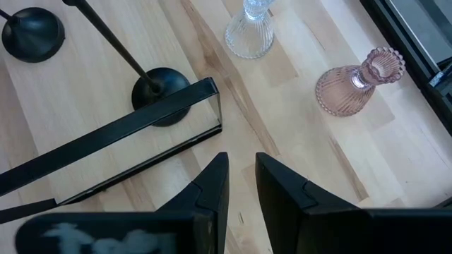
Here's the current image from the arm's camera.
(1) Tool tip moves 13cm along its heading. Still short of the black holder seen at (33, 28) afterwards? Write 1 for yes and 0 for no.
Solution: 1
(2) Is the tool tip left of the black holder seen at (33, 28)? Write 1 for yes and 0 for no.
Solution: 0
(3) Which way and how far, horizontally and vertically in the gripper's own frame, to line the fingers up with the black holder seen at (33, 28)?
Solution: left: 22.7cm and up: 7.1cm
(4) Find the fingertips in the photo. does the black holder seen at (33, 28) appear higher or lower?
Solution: higher
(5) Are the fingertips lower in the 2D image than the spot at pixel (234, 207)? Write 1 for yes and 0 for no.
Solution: 0
